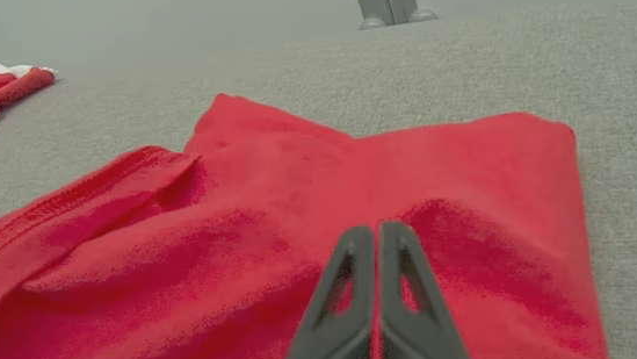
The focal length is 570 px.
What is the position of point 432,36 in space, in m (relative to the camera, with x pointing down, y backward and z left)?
(-0.093, -0.376, -0.075)

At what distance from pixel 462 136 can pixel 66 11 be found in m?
0.855

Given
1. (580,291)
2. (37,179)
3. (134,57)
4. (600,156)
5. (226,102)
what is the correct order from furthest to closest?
(134,57), (37,179), (226,102), (600,156), (580,291)

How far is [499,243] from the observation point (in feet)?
0.515

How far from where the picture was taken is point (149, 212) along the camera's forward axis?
208mm

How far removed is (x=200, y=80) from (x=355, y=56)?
0.396 feet

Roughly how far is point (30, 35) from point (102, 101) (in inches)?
24.12

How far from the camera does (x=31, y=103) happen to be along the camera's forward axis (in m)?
0.520

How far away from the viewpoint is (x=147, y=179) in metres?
0.218

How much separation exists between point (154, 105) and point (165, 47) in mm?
513

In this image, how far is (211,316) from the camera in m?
0.157

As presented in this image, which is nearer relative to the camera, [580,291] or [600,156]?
[580,291]

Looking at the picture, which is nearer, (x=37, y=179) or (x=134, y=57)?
(x=37, y=179)

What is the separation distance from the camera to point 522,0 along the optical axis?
0.688 meters

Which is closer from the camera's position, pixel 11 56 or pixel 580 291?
pixel 580 291

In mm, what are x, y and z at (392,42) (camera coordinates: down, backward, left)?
(-91, -383, -50)

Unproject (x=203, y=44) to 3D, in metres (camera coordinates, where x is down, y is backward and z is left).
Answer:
(-0.199, -0.869, 0.168)

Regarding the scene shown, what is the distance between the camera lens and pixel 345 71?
36.7 centimetres

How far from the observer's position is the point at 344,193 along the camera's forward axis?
0.187 m

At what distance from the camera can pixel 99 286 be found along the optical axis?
17.0 cm

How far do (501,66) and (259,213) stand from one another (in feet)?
0.649

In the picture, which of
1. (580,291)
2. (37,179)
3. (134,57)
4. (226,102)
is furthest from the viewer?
(134,57)

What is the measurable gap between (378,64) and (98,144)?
191 mm
